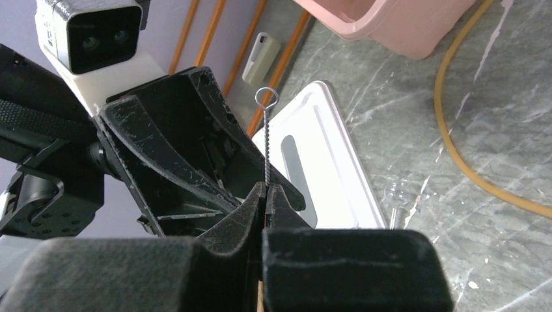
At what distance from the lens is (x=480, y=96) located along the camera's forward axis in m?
0.299

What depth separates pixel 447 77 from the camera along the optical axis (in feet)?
1.073

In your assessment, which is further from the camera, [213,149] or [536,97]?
[536,97]

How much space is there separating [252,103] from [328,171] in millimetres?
259

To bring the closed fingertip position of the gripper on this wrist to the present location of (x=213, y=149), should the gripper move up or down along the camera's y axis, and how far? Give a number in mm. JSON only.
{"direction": "up", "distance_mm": 22}

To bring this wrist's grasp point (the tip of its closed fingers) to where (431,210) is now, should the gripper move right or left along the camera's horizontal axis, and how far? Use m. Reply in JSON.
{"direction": "right", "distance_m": 0.178}

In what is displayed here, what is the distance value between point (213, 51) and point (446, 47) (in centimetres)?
47.5

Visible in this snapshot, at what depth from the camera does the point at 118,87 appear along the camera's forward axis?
17.4 centimetres

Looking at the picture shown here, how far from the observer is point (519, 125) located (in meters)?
0.271

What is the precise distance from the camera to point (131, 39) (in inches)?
6.73

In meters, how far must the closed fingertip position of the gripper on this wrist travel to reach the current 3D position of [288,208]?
0.046

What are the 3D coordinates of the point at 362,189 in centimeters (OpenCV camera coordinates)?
(10.9, 4.6, 37.5)

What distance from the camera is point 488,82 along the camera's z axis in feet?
0.968

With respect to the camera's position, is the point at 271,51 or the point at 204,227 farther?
the point at 271,51

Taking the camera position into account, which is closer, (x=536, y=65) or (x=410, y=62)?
(x=536, y=65)

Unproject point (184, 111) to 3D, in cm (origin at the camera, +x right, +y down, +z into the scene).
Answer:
(-6.7, -3.0, 19.6)

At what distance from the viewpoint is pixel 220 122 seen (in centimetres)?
19.3

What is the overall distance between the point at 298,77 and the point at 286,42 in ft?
0.286

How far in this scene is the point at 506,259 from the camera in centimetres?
26.5

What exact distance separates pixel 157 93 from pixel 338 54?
35.1 centimetres

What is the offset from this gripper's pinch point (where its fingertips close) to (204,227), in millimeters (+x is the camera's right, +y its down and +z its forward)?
(-45, 29, 38)

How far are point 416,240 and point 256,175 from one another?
0.546ft

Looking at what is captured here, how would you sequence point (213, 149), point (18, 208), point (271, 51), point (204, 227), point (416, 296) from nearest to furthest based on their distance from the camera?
1. point (416, 296)
2. point (204, 227)
3. point (213, 149)
4. point (18, 208)
5. point (271, 51)

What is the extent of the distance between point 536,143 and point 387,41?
16.9 centimetres

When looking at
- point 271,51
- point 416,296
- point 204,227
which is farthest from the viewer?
point 271,51

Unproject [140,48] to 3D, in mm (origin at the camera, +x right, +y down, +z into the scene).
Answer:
(-94, -72, 189)

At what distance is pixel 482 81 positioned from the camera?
299mm
